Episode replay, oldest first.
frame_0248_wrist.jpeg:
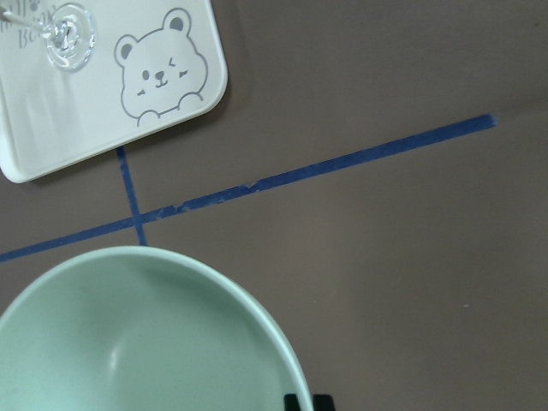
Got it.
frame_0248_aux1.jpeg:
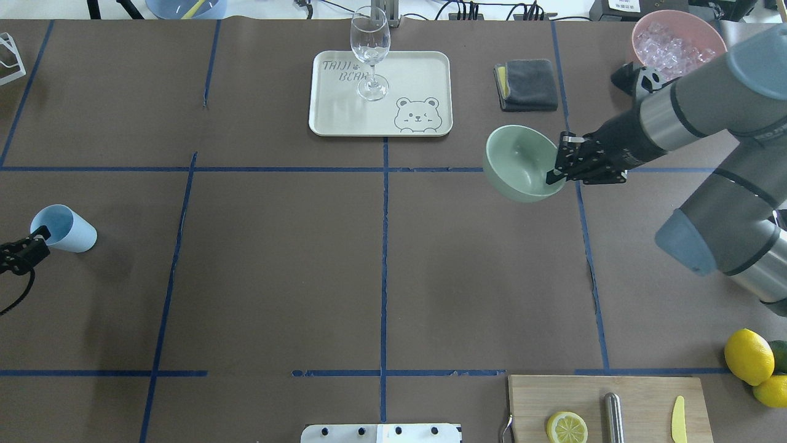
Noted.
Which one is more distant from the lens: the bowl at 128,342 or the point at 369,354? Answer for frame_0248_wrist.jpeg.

The point at 369,354

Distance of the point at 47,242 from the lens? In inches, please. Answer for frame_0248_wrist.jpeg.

17.9in

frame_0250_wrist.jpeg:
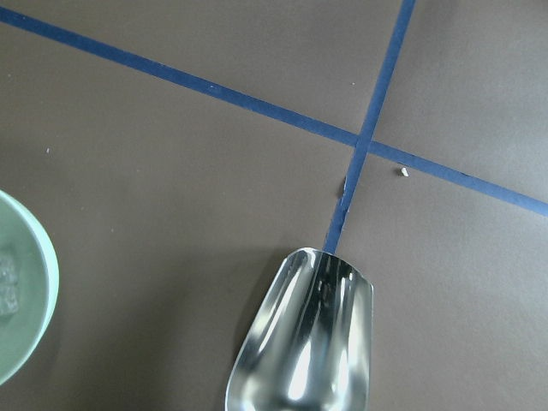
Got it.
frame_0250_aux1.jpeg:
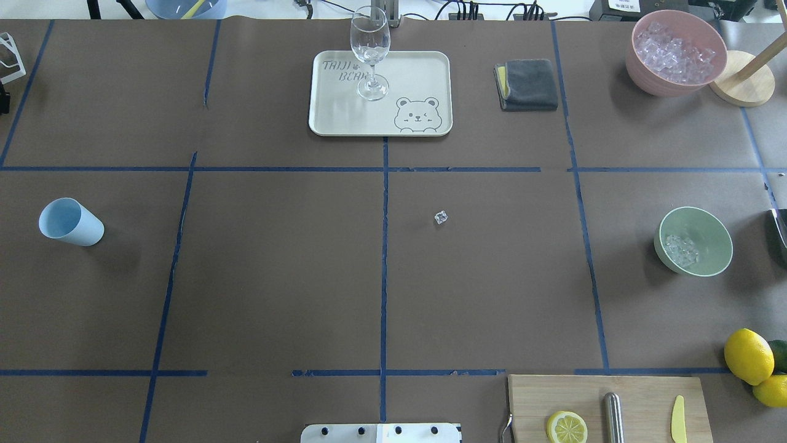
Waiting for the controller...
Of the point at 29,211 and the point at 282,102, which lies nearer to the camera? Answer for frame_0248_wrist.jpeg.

The point at 282,102

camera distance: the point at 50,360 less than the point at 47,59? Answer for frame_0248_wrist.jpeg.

Yes

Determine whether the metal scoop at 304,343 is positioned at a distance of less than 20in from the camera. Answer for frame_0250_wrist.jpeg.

Yes

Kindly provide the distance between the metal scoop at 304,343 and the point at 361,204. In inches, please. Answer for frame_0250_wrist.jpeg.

4.4in

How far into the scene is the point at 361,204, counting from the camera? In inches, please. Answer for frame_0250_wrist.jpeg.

12.1in

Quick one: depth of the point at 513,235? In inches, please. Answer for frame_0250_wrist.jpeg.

12.7in

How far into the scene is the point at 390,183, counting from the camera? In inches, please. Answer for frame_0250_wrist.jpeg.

12.2in

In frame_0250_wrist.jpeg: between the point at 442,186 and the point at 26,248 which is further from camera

The point at 442,186

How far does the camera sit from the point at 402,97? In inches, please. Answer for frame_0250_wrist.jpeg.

12.3in

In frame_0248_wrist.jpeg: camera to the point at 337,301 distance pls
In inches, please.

12.8in

